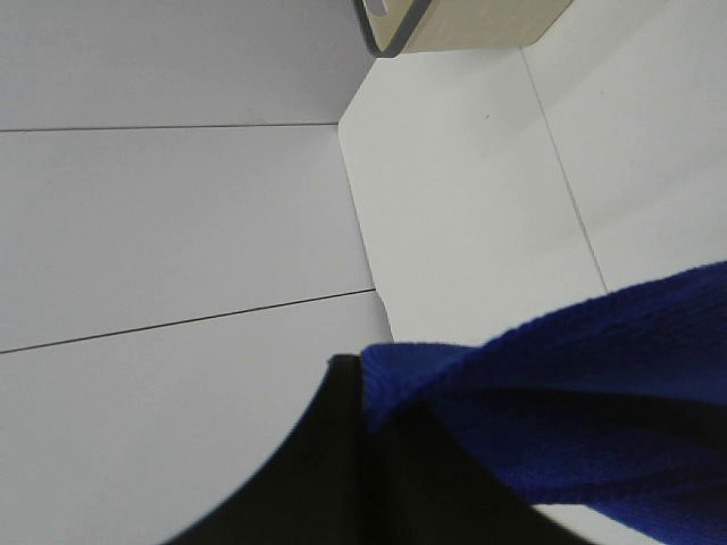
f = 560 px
The spot at pixel (x=178, y=294) lies at roughly 104.3 centimetres from the camera.
Of the two, the spot at pixel (x=468, y=282) and the spot at pixel (x=694, y=143), the farther is the spot at pixel (x=468, y=282).
The depth of the spot at pixel (x=307, y=174) is 121.4 centimetres.
The z-distance from the camera to the spot at pixel (x=116, y=404) is 94.8 centimetres.
Given the spot at pixel (x=32, y=399) and the spot at pixel (x=350, y=420), the farther one from the lens is the spot at pixel (x=32, y=399).
